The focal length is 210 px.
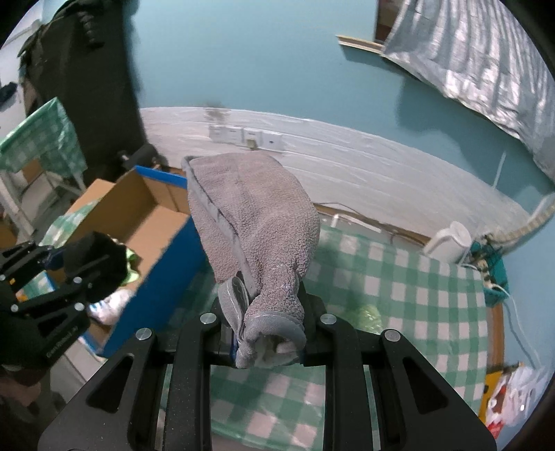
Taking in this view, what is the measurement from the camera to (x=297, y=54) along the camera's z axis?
0.52 meters

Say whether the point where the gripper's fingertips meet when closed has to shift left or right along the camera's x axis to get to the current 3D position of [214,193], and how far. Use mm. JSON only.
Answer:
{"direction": "left", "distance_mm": 41}

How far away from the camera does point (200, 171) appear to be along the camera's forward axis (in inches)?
6.74

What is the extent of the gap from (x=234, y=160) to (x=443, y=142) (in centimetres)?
74.8

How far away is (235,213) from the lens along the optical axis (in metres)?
0.13

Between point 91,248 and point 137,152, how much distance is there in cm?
107.4

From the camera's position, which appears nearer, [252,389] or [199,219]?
[199,219]

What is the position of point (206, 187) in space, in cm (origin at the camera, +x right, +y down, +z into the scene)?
(-4.8, -2.9, 15.9)

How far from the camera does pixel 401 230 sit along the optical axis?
852mm

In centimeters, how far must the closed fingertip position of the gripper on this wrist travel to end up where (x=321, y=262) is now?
26.5

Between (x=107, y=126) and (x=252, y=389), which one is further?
(x=107, y=126)

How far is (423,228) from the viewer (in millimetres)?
790

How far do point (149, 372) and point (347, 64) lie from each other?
75.2 centimetres

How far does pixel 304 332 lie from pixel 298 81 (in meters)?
0.74

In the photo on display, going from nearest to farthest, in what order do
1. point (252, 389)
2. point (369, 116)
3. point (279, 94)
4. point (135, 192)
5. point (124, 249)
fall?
1. point (124, 249)
2. point (252, 389)
3. point (135, 192)
4. point (369, 116)
5. point (279, 94)

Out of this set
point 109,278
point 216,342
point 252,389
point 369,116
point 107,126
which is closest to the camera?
point 216,342

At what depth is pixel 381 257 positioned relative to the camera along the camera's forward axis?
14.54 inches

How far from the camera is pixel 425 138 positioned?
0.54 metres

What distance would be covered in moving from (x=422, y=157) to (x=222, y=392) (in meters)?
0.85

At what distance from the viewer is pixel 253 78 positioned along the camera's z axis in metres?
0.64

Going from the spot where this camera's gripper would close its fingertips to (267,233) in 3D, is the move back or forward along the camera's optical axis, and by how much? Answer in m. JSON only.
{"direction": "back", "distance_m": 0.018}

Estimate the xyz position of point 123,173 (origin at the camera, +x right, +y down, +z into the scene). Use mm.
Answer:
(-787, -278, 949)

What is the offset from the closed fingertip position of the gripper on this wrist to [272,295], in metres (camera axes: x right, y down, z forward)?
(0.000, -0.008, -0.046)

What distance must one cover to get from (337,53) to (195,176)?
0.63 m

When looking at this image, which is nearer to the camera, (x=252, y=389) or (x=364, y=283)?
(x=252, y=389)

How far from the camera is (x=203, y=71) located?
0.66 metres

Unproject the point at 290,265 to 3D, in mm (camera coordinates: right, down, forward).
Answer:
(10, 18, 97)
